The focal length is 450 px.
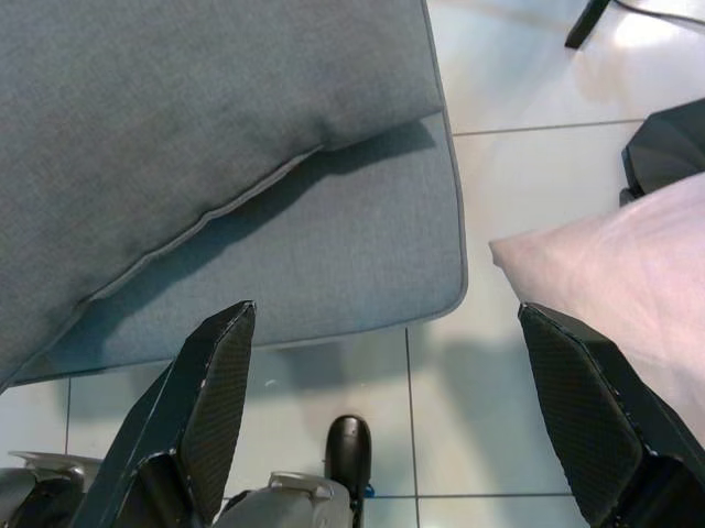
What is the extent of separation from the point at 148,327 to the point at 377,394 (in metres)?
0.417

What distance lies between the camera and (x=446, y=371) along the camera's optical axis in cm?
68.3

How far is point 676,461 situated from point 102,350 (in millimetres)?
394

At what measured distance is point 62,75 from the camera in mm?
238

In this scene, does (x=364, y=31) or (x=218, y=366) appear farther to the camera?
(x=364, y=31)

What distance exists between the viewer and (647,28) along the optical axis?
0.709 metres

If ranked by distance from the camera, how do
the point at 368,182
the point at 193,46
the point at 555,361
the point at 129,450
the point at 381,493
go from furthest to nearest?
1. the point at 381,493
2. the point at 368,182
3. the point at 193,46
4. the point at 555,361
5. the point at 129,450

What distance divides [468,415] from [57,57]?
0.646 metres

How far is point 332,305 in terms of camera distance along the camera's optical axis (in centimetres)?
34.5

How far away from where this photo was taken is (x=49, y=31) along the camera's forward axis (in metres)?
0.236

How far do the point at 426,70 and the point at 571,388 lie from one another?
270mm

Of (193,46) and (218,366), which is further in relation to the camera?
(193,46)

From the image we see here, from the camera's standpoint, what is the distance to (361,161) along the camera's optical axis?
1.150ft

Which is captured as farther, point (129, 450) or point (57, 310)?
point (57, 310)

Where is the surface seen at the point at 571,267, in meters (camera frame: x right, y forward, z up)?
(0.122, 0.246, -0.004)

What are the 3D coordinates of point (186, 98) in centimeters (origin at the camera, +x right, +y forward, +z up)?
(-9.3, 25.1, 9.2)

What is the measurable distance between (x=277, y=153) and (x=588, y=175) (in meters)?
0.623

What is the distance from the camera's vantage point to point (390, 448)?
26.54 inches

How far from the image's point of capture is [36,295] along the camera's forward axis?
272 mm

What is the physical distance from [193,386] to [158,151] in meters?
0.215

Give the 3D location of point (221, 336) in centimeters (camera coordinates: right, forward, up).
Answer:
(-2.6, 8.9, -1.5)

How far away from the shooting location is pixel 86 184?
0.251m

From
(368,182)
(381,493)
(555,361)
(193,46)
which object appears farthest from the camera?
(381,493)
